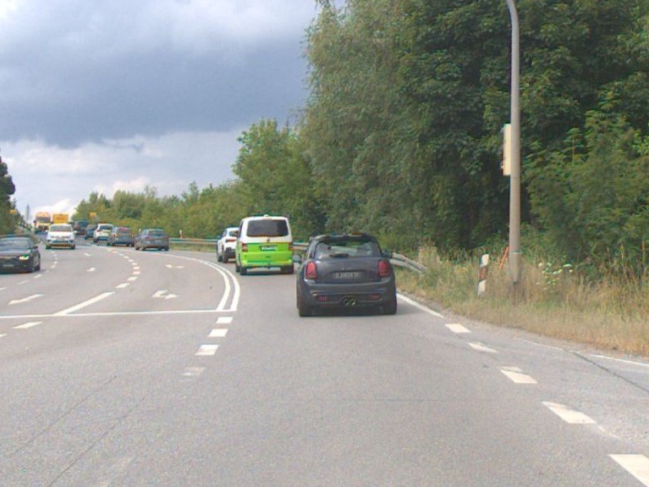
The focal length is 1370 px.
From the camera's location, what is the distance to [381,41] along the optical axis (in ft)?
133

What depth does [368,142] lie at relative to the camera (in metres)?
46.2

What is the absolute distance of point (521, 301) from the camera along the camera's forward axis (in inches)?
903

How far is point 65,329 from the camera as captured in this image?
72.9ft

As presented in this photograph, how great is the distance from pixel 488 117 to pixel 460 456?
26.2 m

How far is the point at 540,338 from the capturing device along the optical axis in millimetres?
18682

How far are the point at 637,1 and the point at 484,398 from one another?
25.7 meters

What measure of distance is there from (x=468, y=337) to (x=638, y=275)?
611 centimetres

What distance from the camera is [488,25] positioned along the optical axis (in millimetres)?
35363

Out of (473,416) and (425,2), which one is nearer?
(473,416)

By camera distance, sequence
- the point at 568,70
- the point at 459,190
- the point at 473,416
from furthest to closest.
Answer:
the point at 459,190 > the point at 568,70 > the point at 473,416

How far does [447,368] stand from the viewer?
15319mm

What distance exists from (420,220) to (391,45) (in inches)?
304

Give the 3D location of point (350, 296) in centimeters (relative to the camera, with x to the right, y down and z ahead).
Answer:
(45, 85, 2310)

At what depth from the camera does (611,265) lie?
930 inches

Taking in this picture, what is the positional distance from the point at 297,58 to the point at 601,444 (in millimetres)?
43624

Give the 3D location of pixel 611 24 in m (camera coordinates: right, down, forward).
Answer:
(7.67, -5.57, 36.23)

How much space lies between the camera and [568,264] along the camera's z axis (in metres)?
22.5

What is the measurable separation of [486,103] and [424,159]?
309cm

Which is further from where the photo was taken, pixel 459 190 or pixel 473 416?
pixel 459 190

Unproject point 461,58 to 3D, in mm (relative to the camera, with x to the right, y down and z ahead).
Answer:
(3718, -4762, 36819)

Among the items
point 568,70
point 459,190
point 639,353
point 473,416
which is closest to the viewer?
point 473,416
